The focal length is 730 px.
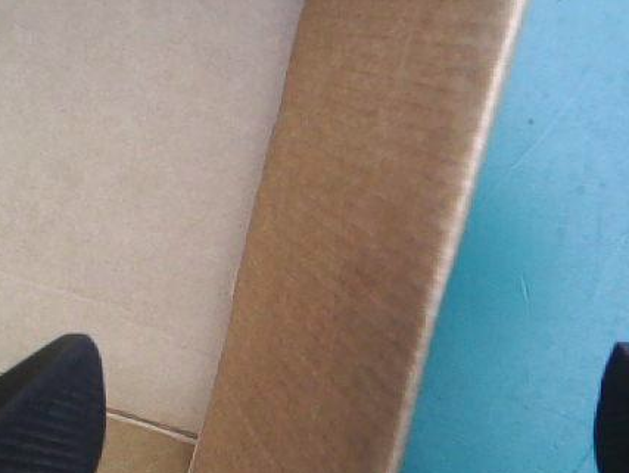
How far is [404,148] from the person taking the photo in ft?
0.500

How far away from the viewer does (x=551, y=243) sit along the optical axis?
0.791ft

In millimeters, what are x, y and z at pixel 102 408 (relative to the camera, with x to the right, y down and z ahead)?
(-35, 28, 124)

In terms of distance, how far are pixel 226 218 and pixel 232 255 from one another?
0.013m

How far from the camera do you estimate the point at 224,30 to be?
0.250 m

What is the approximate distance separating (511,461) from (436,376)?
0.126 ft

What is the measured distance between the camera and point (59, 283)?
0.273 metres

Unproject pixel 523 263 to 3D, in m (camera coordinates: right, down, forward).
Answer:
(0.070, 0.009, 0.244)

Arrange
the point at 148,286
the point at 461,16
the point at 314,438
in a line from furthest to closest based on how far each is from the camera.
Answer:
the point at 148,286
the point at 314,438
the point at 461,16

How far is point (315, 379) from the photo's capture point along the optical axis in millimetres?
174

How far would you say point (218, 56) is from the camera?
0.251 m

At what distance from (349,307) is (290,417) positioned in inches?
1.48

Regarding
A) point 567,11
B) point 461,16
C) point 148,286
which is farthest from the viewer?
point 148,286

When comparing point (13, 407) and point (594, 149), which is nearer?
point (13, 407)

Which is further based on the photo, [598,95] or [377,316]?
[598,95]

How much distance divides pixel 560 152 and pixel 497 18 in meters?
0.117

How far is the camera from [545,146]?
0.237 meters

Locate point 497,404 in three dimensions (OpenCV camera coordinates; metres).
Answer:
(0.063, 0.057, 0.251)

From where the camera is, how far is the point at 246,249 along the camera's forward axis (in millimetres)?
245

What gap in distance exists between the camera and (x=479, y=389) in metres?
0.252

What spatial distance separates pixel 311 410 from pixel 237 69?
0.128 m

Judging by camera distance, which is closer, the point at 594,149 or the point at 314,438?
the point at 314,438
